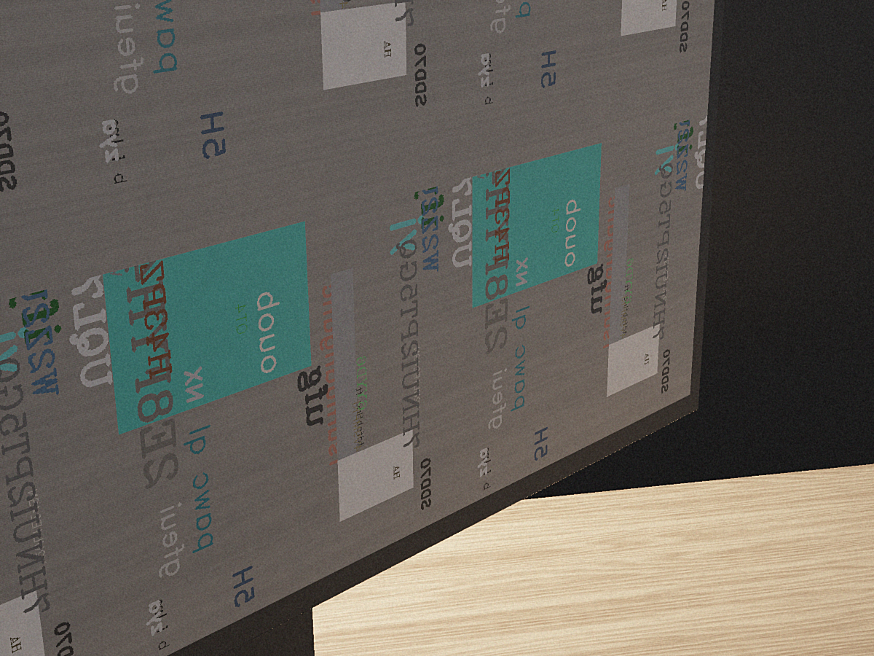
How much distance separates the camera from the spot at (305, 619)?
a) 36 cm b) 79 cm c) 53 cm d) 24 cm
Answer: c
Estimate how far the spot at (607, 195) lies from the spot at (75, 538) in the physical scene.
a) 28 cm b) 242 cm c) 118 cm d) 57 cm
Answer: a
In this picture, how far from the camera is the spot at (328, 428)?
a) 84 cm b) 50 cm
Answer: b
Could you estimate how far the spot at (607, 195) is from the camera?
a) 124 cm b) 59 cm c) 259 cm d) 28 cm
Answer: b
Am I right that the spot at (726, 55) is closer to the camera than the spot at (285, 600), or not?
a) No b) Yes
Answer: a
From the camera, how far is the spot at (323, 168)?
a) 86 cm b) 26 cm c) 47 cm d) 14 cm
Answer: c
